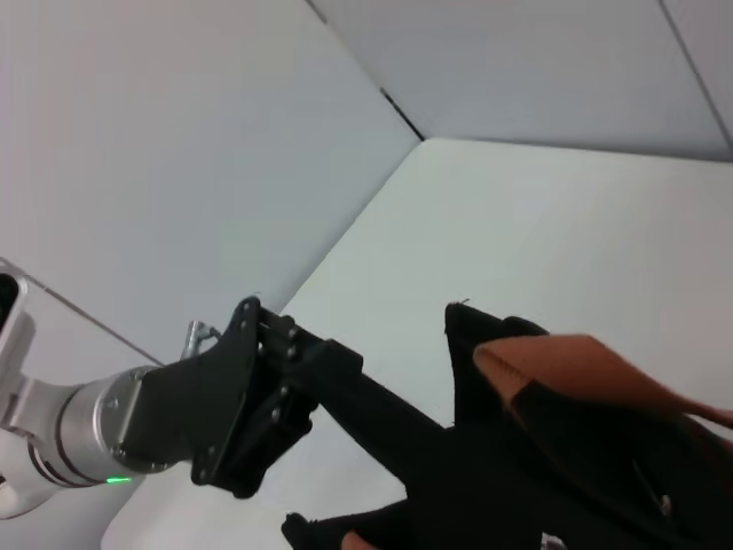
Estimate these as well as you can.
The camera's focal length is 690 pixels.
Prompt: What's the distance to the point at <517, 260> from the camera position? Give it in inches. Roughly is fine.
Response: 24 inches.

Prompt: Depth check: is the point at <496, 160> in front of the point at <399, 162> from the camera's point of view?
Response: Yes.

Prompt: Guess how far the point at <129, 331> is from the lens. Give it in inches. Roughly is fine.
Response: 30 inches.

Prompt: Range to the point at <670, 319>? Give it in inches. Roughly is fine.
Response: 19 inches.

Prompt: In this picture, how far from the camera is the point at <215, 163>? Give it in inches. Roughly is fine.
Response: 30 inches.

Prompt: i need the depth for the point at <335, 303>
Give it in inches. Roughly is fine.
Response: 30 inches.

